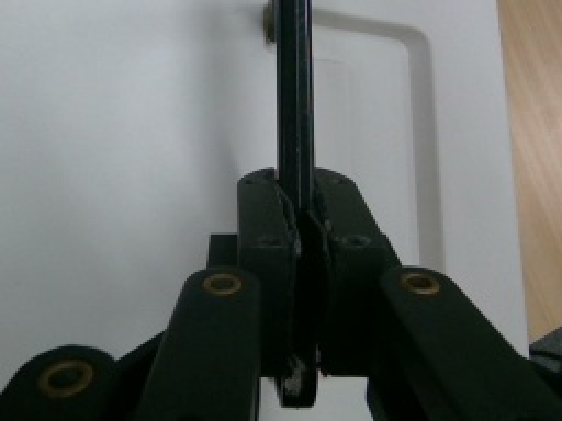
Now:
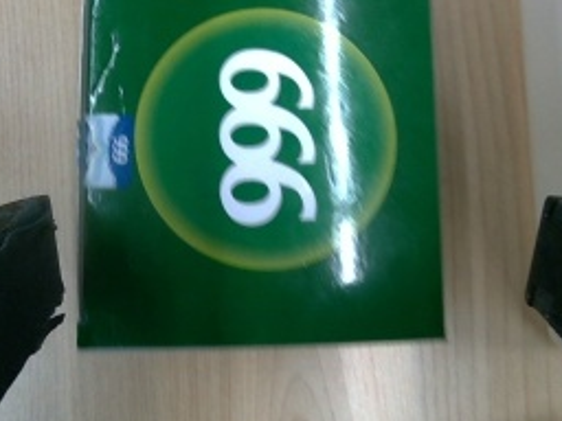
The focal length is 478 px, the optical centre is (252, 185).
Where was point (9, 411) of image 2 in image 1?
out of view
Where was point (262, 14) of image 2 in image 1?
out of view
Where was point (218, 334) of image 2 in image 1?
out of view
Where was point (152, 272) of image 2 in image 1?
out of view
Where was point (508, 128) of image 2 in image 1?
out of view
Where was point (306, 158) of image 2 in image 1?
out of view
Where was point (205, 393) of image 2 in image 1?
out of view
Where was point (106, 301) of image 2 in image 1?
out of view
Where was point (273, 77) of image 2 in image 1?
out of view
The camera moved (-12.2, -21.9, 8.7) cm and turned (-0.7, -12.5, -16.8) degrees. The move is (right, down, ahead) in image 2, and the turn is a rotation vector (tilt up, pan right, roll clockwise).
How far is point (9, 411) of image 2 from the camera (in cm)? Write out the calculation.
Same point in image 1: out of view, so can't triangulate
Depth by eye: about 16.3 cm
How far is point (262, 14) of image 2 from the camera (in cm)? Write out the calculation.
Same point in image 1: out of view, so can't triangulate
Depth by eye: about 10.1 cm
